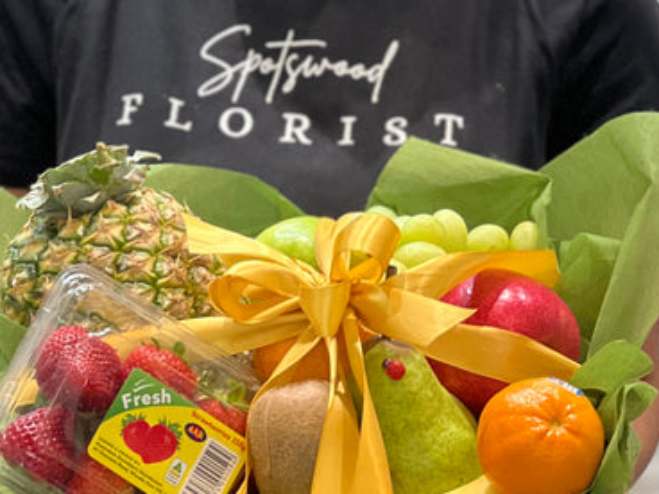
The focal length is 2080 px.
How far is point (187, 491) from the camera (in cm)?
118.7
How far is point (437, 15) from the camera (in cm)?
148.5
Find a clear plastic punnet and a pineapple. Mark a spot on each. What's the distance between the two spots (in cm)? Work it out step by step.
Clear plastic punnet: pixel (117, 408), depth ≈ 118.9 cm
Pineapple: pixel (104, 237), depth ≈ 130.4 cm
Difference across the image ≈ 10.9 cm
Depth difference = 130.4 - 118.9 = 11.5 cm
Straight-line distance = √(difference across the image² + depth difference²) = √(10.9² + 11.5²) = 15.8 cm
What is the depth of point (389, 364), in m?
1.237
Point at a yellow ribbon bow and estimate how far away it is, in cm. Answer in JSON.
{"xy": [350, 428], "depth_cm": 120.9}
